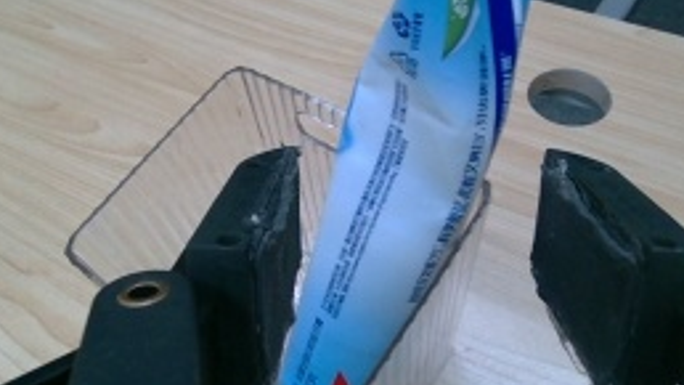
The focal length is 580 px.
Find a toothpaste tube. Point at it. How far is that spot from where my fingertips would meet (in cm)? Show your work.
Where the fingertips would meet: pixel (418, 208), depth: about 11.2 cm
Toothpaste tube: pixel (430, 99), depth: about 13.9 cm
Forward = object depth - fingertip depth = 13.9 - 11.2 = 2.7 cm
Right of the fingertips: about 0.5 cm
Down from the fingertips: about -2.5 cm
Straight-line distance = sqrt(forward^2 + right^2 + down^2) = sqrt(2.7^2 + 0.5^2 + (-2.5)^2) = 3.7 cm
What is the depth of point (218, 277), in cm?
7.4
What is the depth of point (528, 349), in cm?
25.9
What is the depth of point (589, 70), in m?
0.366
